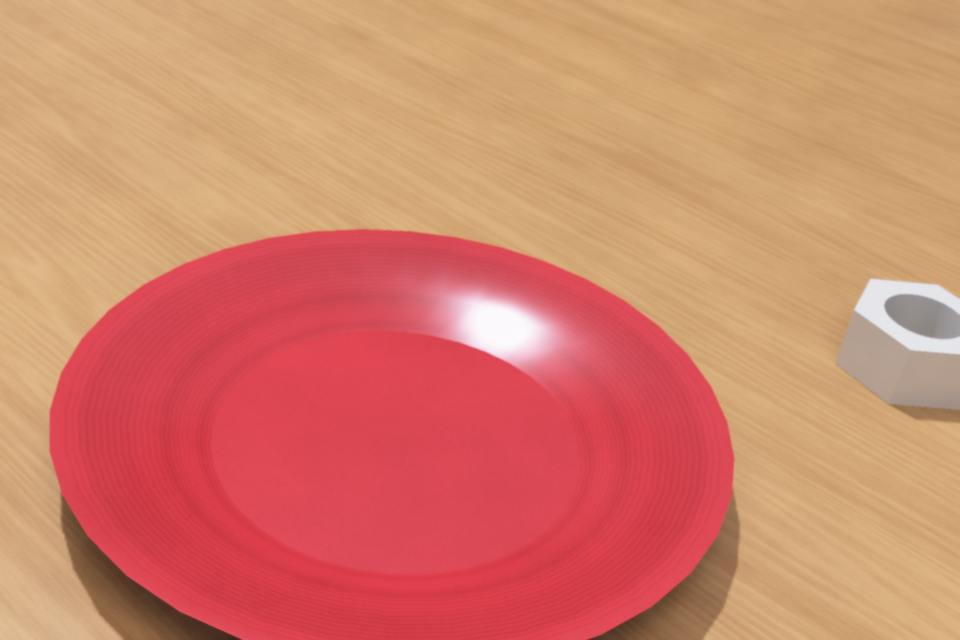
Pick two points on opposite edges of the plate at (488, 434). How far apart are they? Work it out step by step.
Physical size ≈ 16.6 cm
Endpoints: (50, 434), (729, 434)
Size in the image = 729 − 50 = 679 px
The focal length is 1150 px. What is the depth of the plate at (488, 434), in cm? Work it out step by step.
Distance from the camera = focal length × physical size / size in the image = 1150 × 16.6 / 679 = 28.1 cm
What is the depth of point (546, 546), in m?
0.27
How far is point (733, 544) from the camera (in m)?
0.29
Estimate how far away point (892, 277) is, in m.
0.41
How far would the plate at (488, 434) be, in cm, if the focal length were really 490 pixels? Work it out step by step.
Distance from the camera = focal length × physical size / size in the image = 490 × 16.6 / 679 = 12.0 cm
